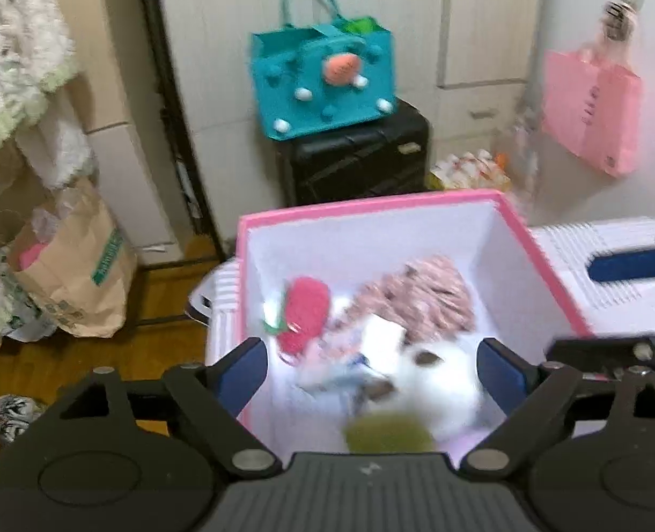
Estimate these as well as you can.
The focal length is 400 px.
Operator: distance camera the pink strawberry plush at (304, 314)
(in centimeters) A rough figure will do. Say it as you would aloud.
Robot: Thirty centimetres
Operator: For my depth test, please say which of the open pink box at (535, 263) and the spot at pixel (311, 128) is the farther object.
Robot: The spot at pixel (311, 128)
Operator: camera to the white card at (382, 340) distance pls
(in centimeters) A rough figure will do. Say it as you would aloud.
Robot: Twenty-five centimetres
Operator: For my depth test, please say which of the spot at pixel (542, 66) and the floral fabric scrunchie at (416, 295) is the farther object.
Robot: The spot at pixel (542, 66)
